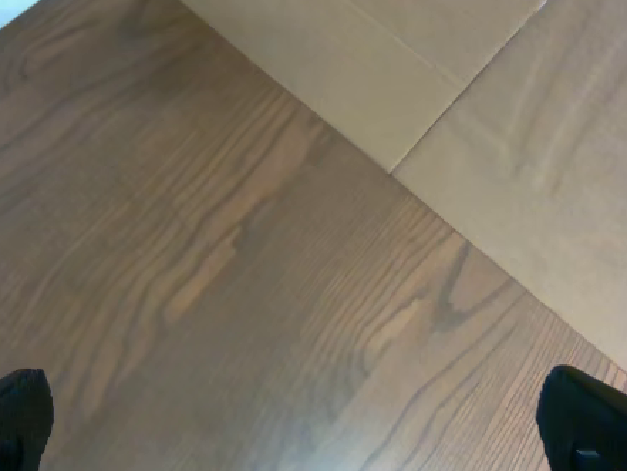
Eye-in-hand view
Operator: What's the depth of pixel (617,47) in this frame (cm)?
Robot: Its depth is about 25.6 centimeters.
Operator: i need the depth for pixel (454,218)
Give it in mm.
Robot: Roughly 501 millimeters from the viewpoint.
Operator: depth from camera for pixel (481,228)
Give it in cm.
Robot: The depth is 48.2 centimeters.
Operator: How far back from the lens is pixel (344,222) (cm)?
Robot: Approximately 49.9 centimeters.
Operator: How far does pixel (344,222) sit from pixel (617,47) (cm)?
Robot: ~29.1 centimeters
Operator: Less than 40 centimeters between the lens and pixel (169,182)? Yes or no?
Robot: No
